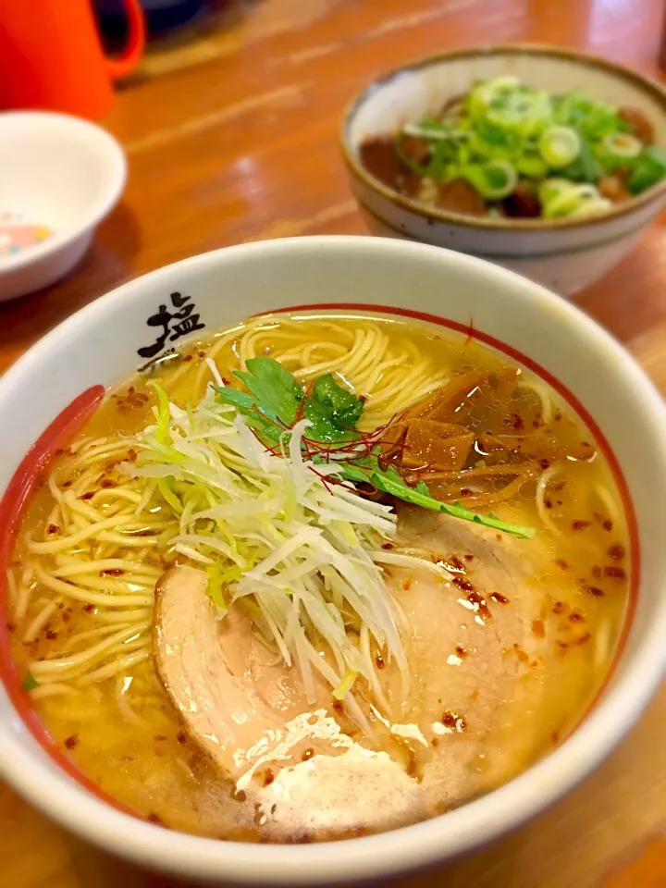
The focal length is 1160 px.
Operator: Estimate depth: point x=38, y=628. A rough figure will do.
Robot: Around 34 cm.
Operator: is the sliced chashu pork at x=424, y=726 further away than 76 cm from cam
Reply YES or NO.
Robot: NO
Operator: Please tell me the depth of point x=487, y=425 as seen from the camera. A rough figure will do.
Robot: Approximately 38 cm.
